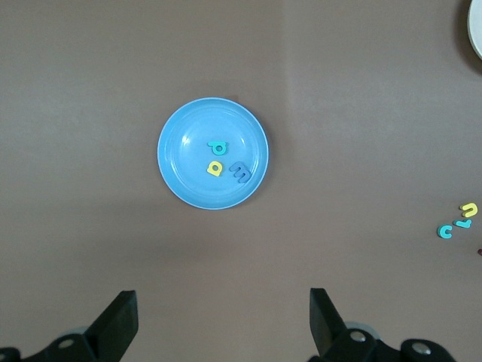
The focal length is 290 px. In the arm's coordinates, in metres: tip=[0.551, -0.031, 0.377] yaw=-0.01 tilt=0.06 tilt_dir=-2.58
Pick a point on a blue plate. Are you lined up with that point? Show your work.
Blue plate: at (205, 121)
Where the gripper would land: (247, 195)
Error right in the image: about -0.075 m
Error up in the image: about 0.132 m
Image right, in the arm's axes = (cos(yaw), sin(yaw)) = (cos(-0.01), sin(-0.01)) = (1.000, -0.010)
Image up, in the arm's axes = (-sin(yaw), cos(yaw)) = (0.010, 1.000)
Move = error right * image right + error up * image up = -0.075 * (1.000, -0.010) + 0.132 * (0.010, 1.000) = (-0.074, 0.133) m
New position = tip + move = (0.551, -0.031) + (-0.074, 0.133) = (0.477, 0.102) m
Length of the move = sqrt((-0.074)^2 + 0.133^2) = 0.152 m
Lined up (within 0.02 m)? 0.152 >= 0.02, so no
